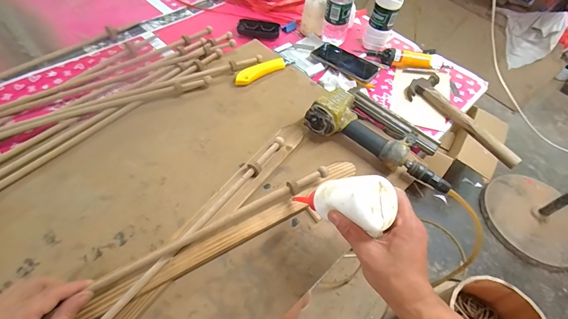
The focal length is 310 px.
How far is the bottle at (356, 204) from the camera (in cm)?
36.8
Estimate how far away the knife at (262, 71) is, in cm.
70.1
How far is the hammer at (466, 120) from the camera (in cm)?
66.0
